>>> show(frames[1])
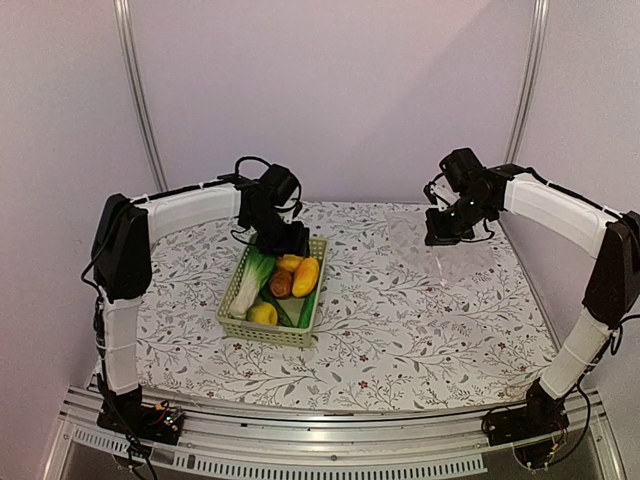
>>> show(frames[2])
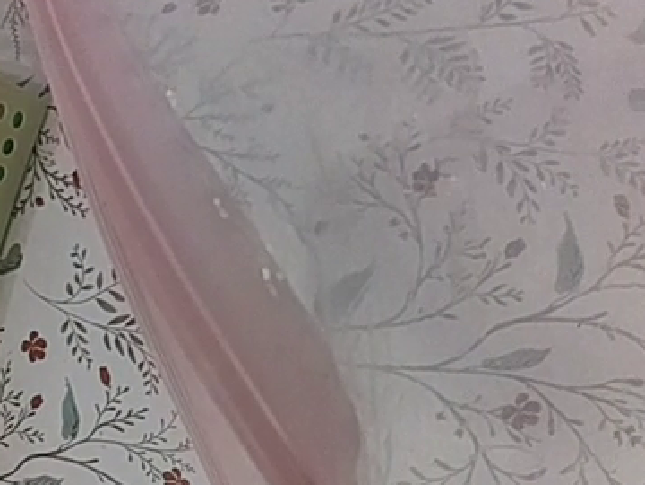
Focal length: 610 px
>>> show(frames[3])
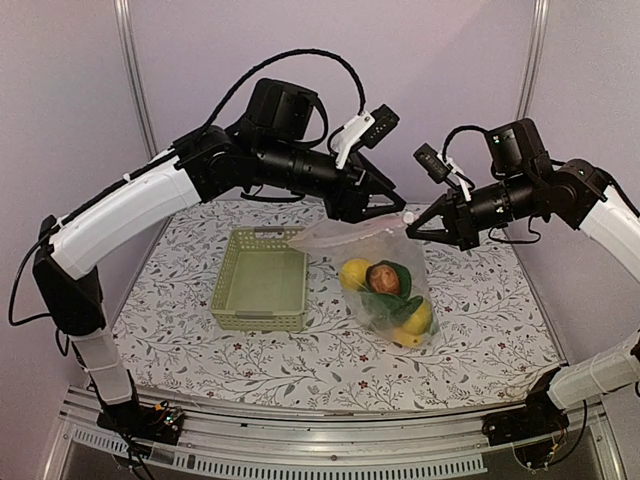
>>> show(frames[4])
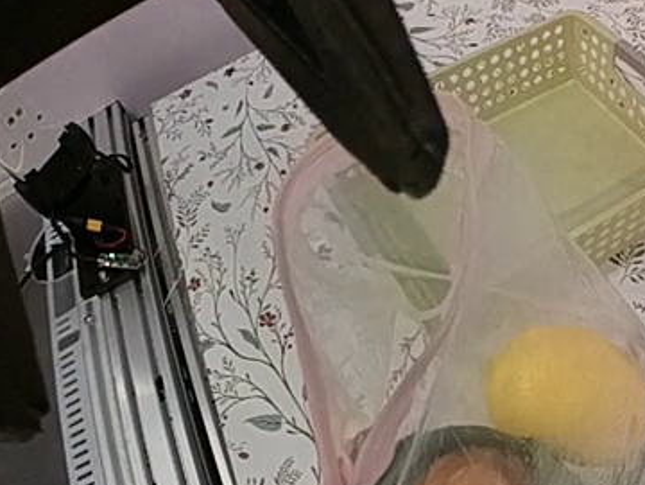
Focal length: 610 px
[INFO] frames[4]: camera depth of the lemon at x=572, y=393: 23.3 centimeters
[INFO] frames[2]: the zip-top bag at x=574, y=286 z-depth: 23.9 centimeters
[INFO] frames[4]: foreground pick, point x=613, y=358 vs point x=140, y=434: point x=613, y=358
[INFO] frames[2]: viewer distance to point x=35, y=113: 29.7 centimeters
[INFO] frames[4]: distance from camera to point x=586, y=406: 23.4 centimeters
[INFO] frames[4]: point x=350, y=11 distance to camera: 5.5 centimeters
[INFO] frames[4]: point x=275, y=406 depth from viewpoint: 47.6 centimeters
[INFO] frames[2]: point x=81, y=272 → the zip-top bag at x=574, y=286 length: 23.3 centimeters
